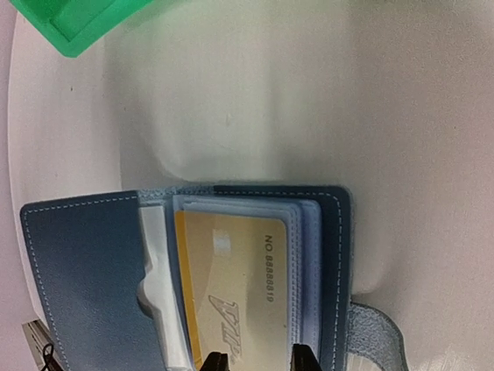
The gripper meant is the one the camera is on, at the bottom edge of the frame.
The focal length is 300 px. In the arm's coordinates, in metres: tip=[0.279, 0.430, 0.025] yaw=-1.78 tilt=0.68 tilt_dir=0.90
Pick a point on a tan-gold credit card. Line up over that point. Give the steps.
Tan-gold credit card: at (233, 256)
Going straight down, the gripper lands at: (275, 343)
Offset right in the picture ~ -0.018 m
Offset up in the picture ~ 0.032 m
Picture right, in the arm's axes = (cos(yaw), sin(yaw)) = (cos(-1.78), sin(-1.78)) = (-0.208, -0.978)
Picture up, in the arm's axes = (-sin(yaw), cos(yaw)) = (0.978, -0.208)
Move = offset right * picture right + offset up * picture up = -0.018 * (-0.208, -0.978) + 0.032 * (0.978, -0.208) = (0.035, 0.011) m
New position = tip + move = (0.279, 0.430) + (0.035, 0.011) = (0.314, 0.441) m
Length of the move = sqrt(0.035**2 + 0.011**2) = 0.037 m
Already lined up (within 0.02 m)? 0.037 >= 0.02, so no
